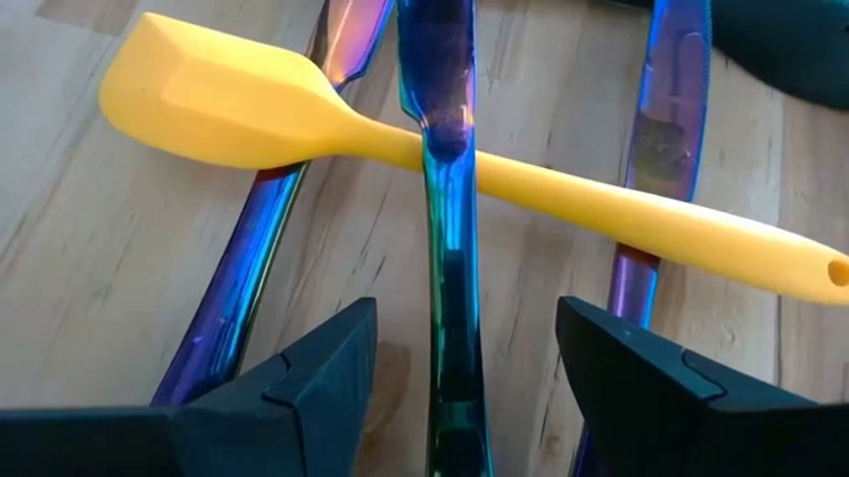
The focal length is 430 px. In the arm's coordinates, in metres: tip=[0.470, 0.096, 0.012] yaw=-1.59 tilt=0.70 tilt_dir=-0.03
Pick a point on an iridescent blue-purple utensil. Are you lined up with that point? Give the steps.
Iridescent blue-purple utensil: at (449, 252)
Spot straight below the gripper: (474, 311)
Offset right in the image ~ -0.006 m
Offset up in the image ~ 0.011 m
Image right, in the arm's axes = (cos(yaw), sin(yaw)) = (cos(-1.59), sin(-1.59)) = (-0.019, -1.000)
Image up, in the arm's axes = (-sin(yaw), cos(yaw)) = (1.000, -0.019)
Move = offset right * image right + offset up * image up = -0.006 * (-0.019, -1.000) + 0.011 * (1.000, -0.019) = (0.011, 0.006) m
Goal = tip + move = (0.470, 0.096) + (0.011, 0.006) = (0.481, 0.102) m
Distance to move = sqrt(0.011**2 + 0.006**2) = 0.013 m
Lined up (within 0.02 m)? 0.013 < 0.02, so yes
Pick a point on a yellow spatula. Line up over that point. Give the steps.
Yellow spatula: at (332, 113)
Spot straight below the gripper: (474, 311)
Offset right in the image ~ -0.037 m
Offset up in the image ~ 0.049 m
Image right, in the arm's axes = (cos(yaw), sin(yaw)) = (cos(-1.59), sin(-1.59)) = (-0.019, -1.000)
Image up, in the arm's axes = (-sin(yaw), cos(yaw)) = (1.000, -0.019)
Move = offset right * image right + offset up * image up = -0.037 * (-0.019, -1.000) + 0.049 * (1.000, -0.019) = (0.050, 0.036) m
Goal = tip + move = (0.470, 0.096) + (0.050, 0.036) = (0.520, 0.132) m
Distance to move = sqrt(0.050**2 + 0.036**2) = 0.062 m
Lined up already (within 0.02 m)? 0.062 >= 0.02, so no
